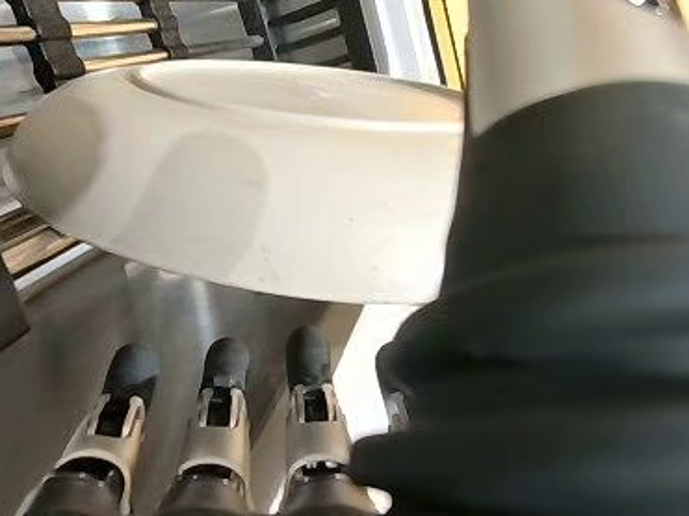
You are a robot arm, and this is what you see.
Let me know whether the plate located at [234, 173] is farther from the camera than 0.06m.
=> Yes.
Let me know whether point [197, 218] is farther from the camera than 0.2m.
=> No.
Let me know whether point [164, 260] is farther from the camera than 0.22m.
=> No.
